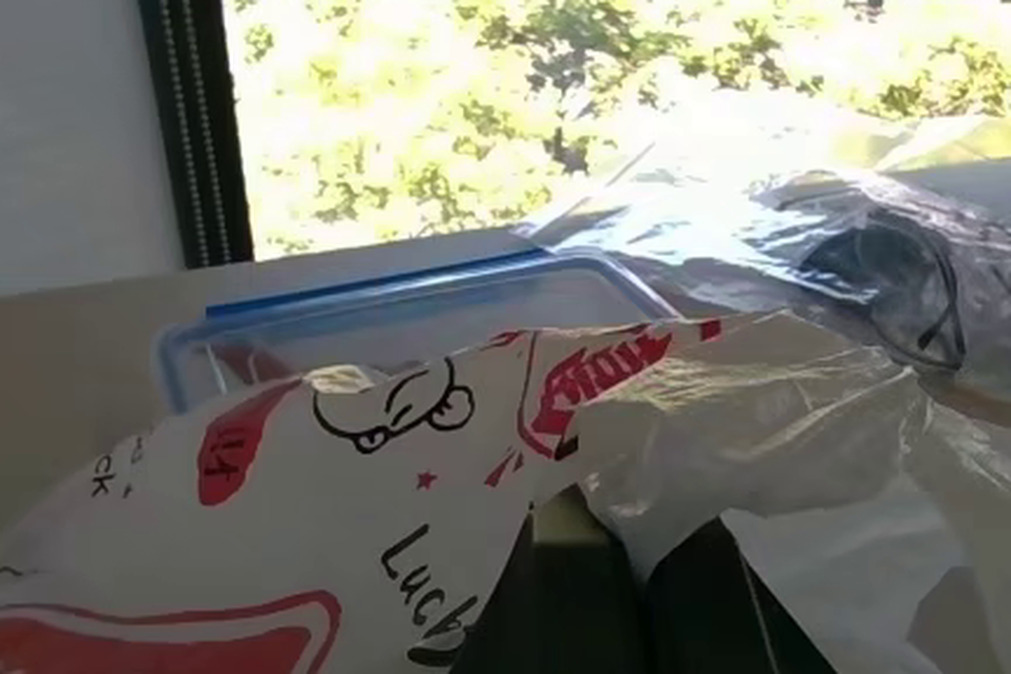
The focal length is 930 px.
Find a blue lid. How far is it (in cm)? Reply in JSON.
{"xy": [267, 335], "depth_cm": 37.5}
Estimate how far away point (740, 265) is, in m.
0.535
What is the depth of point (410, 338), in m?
0.379
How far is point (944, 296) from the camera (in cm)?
49.2
